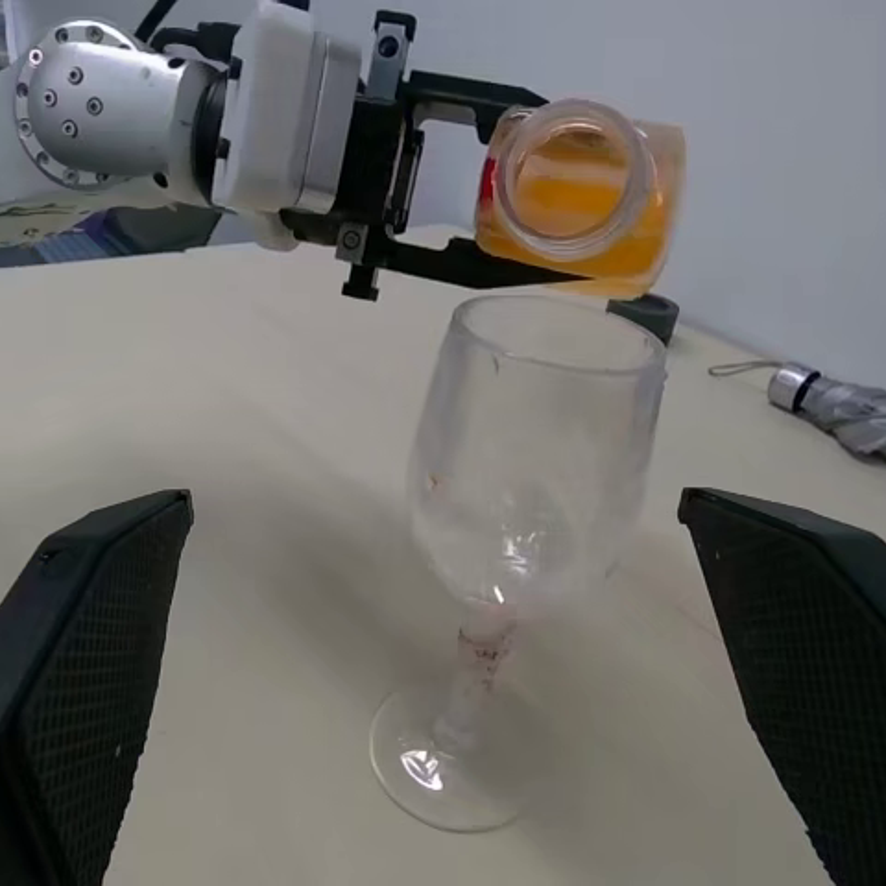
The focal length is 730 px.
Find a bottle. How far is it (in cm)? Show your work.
Location: (584, 183)
Opposite edges: (485, 172), (674, 219)
Apparent size = sqrt((674 - 485)^2 + (219 - 172)^2) = 195 px
True size ≈ 5.7 cm
Distance from the camera = focal length * true size / apparent size = 730 * 5.7 / 195 = 21.3 cm
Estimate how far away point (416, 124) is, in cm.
23.8
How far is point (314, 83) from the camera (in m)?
0.20
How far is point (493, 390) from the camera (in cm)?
19.1
